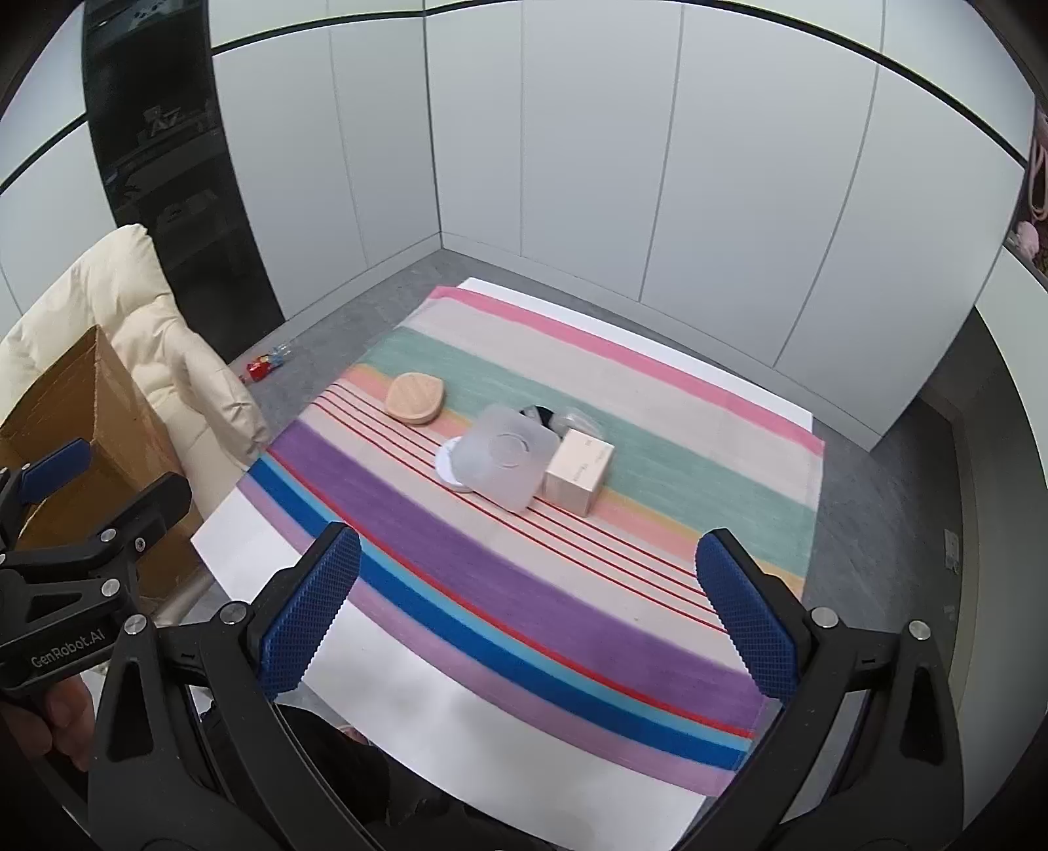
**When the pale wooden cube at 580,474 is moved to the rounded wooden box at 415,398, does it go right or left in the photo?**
left

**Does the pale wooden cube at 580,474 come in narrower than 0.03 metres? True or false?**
False

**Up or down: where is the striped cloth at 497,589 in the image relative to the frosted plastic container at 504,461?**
down

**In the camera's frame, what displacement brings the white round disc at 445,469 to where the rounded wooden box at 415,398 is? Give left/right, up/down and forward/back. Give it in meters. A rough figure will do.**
left by 0.04; up by 0.07; forward by 0.05

